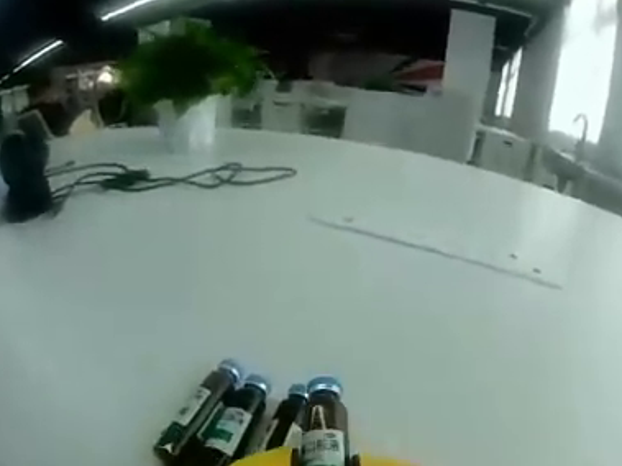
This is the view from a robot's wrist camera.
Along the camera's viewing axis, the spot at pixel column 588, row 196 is 1.2m out.
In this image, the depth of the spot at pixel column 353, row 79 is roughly 4.8m.
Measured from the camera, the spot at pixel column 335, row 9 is 4.4m away.
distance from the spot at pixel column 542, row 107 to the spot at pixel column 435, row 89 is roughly 1.7m
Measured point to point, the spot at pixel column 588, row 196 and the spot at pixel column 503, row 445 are 1.6m apart.
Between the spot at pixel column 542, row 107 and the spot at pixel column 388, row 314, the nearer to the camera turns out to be the spot at pixel column 388, row 314.
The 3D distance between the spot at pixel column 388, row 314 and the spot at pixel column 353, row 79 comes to 5.2m.
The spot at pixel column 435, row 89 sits 4.6m from the camera.
